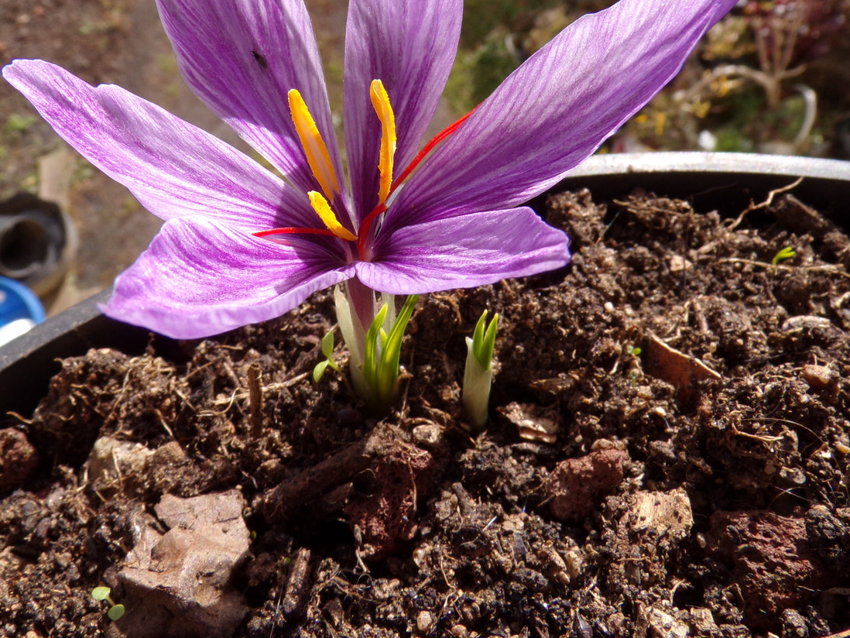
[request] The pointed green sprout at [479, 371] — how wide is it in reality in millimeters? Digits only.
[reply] 4
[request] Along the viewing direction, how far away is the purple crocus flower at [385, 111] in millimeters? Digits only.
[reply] 99
